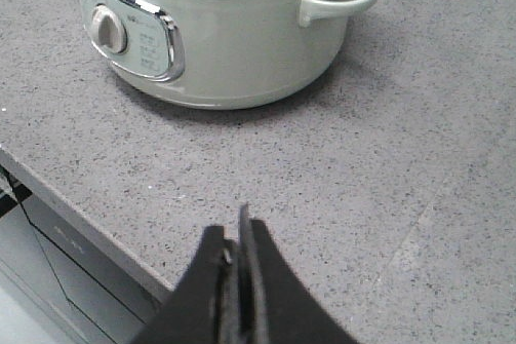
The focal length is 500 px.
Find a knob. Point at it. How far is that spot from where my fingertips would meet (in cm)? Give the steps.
Where the fingertips would meet: at (239, 262), depth: about 11.7 cm
Knob: at (108, 30), depth: about 39.7 cm
Forward = object depth - fingertip depth = 39.7 - 11.7 = 28.0 cm
Right of the fingertips: about -9.6 cm
Down from the fingertips: about -10.5 cm
Distance = sqrt(forward^2 + right^2 + down^2) = sqrt(28.0^2 + (-9.6)^2 + (-10.5)^2) = 31.4 cm
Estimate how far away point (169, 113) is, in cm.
45.7
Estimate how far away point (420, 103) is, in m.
0.473
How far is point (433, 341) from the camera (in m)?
0.322
